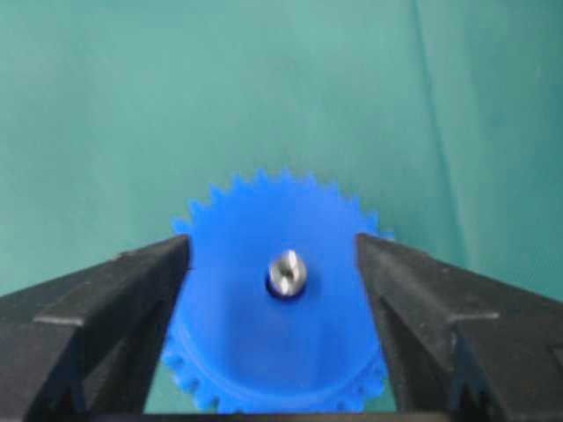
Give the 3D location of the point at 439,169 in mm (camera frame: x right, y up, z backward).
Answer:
(63, 20, -223)

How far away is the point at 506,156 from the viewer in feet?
0.74

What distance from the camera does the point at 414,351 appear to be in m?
0.13

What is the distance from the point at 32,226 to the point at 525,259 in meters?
0.18

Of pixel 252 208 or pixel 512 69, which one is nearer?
pixel 252 208

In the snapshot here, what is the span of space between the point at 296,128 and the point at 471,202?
73mm

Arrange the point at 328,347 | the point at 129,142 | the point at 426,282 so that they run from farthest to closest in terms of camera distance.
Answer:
the point at 129,142
the point at 328,347
the point at 426,282

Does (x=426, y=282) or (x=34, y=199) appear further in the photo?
(x=34, y=199)

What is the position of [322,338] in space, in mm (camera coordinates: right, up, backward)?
(13, -35, -168)

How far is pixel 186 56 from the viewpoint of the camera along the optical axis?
234mm

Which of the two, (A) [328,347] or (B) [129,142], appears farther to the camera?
(B) [129,142]

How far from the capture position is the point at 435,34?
9.50 inches

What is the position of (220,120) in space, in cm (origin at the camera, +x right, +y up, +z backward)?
(-2.3, 3.9, -22.6)

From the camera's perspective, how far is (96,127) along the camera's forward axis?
0.731 feet

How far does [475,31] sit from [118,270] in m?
0.19

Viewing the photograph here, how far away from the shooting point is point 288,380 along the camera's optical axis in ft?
0.54

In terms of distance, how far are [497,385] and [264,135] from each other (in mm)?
164

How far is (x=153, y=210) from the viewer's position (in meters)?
0.21

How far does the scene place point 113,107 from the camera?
226 millimetres

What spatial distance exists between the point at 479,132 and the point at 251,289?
0.391 feet

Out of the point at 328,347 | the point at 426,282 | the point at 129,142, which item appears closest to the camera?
the point at 426,282

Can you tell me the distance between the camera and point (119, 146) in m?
0.22

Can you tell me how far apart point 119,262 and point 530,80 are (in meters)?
0.19
